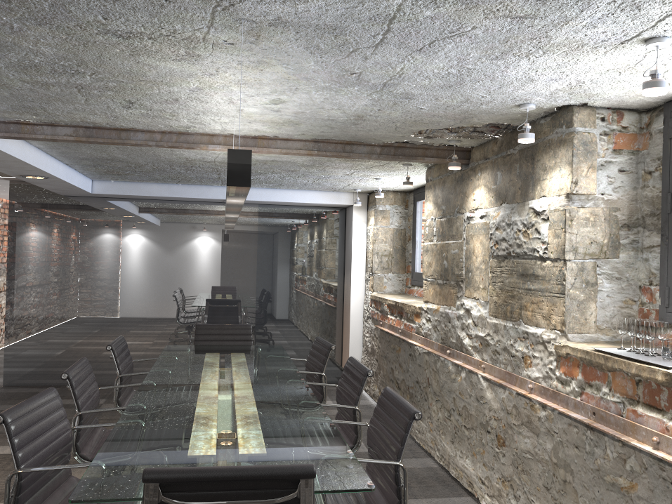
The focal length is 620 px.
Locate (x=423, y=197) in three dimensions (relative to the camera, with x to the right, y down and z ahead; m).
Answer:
(0.85, -0.53, 6.03)

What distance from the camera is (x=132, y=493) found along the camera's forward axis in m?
1.84

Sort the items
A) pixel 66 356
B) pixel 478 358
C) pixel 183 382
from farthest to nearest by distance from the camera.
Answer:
pixel 66 356 → pixel 478 358 → pixel 183 382

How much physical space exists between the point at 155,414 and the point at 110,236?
4.35 meters

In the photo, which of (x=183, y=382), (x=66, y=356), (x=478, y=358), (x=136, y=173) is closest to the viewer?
(x=183, y=382)

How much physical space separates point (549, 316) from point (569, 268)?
10.4 inches

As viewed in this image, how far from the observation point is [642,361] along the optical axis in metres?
2.31

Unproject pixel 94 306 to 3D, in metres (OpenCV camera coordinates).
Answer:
(-2.58, 0.58, 6.65)

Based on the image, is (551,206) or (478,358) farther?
(478,358)

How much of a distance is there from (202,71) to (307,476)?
5.24ft

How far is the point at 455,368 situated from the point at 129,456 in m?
2.45

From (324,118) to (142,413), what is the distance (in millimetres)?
1697

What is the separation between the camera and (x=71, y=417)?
5.33m

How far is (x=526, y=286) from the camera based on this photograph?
3.19 metres

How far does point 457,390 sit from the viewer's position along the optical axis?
405 cm

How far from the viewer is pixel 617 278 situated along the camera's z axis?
289cm

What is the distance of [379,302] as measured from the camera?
19.9ft

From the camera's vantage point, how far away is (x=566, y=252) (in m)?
2.82

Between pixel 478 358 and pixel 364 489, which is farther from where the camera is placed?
pixel 478 358

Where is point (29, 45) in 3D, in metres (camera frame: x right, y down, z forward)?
(-1.09, -0.73, 2.22)

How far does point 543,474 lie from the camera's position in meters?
2.97

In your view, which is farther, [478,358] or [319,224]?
[319,224]

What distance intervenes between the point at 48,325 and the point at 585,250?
223 inches
